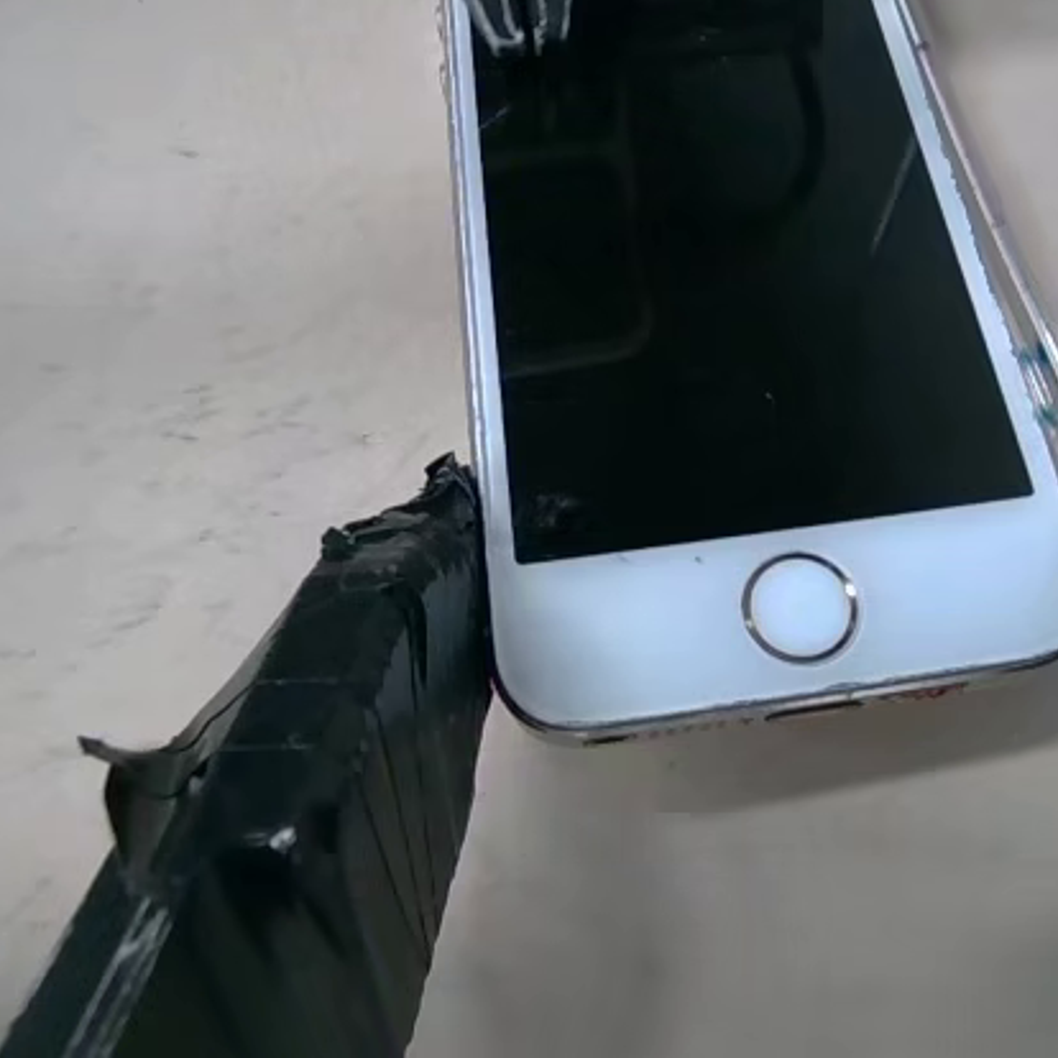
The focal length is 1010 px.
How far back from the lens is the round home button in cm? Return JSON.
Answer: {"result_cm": 9.4}
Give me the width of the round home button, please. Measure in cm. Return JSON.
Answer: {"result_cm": 1.1}
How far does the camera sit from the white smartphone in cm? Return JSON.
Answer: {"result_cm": 9.8}
